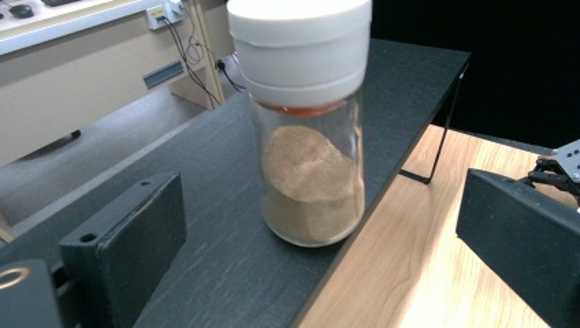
What's the distance from my viewpoint to the spot at <233, 70>? 84.1 in.
How much distance lies between the spot at <353, 297> and the jar near <312, 178>, point to point? 10.3 in.
Depth of the jar near <312, 178> from the viewer? 6.6 in.
Distance of the spot at <389, 59> relative to the spot at <51, 49>? 49.1 in.
Depth difference? the spot at <51, 49> vs. the spot at <380, 127>. 31.1 in.
